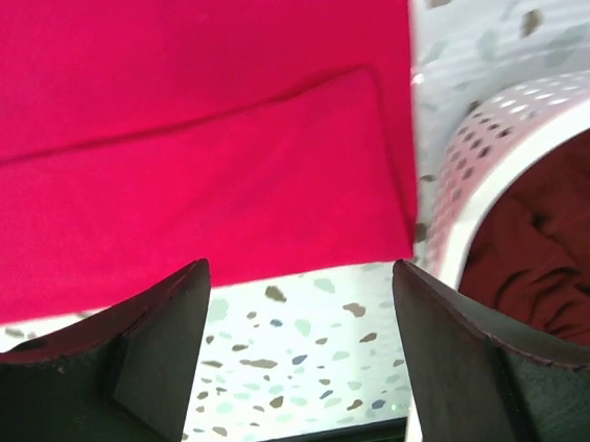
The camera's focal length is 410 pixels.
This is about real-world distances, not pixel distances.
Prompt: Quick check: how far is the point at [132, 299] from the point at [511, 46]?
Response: 0.212 m

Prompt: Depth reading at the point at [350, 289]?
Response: 0.300 m

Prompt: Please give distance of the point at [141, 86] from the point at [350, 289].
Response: 0.191 m

